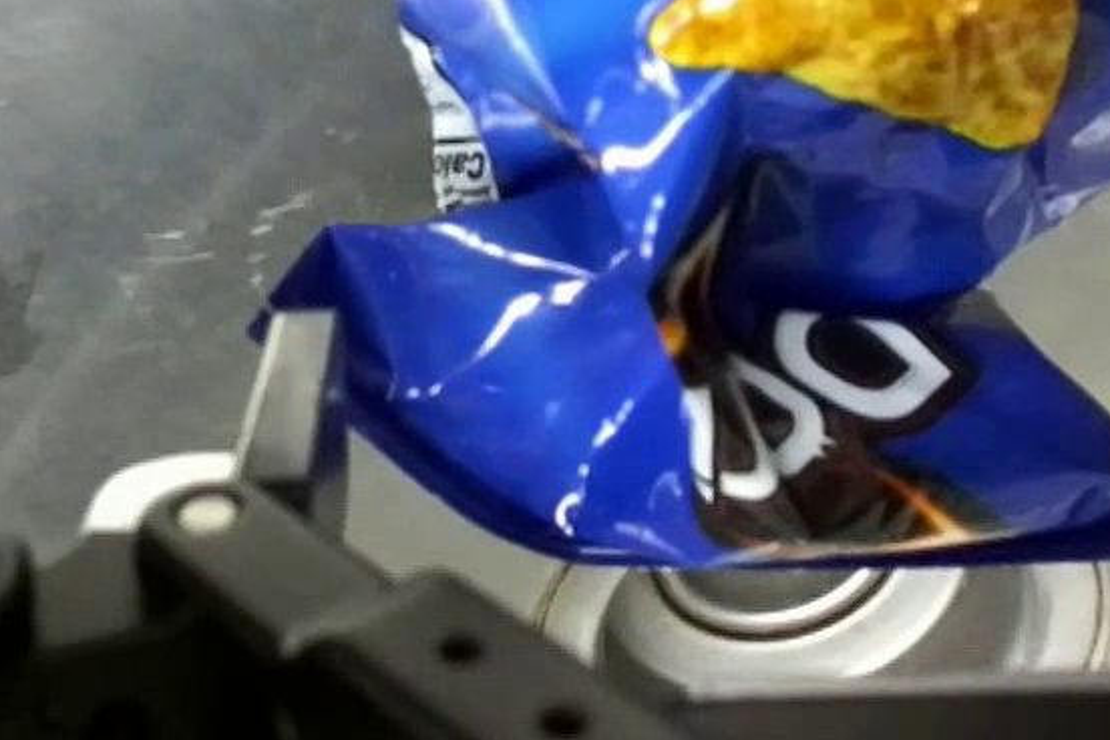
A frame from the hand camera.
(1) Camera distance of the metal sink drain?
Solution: approx. 31.3 centimeters
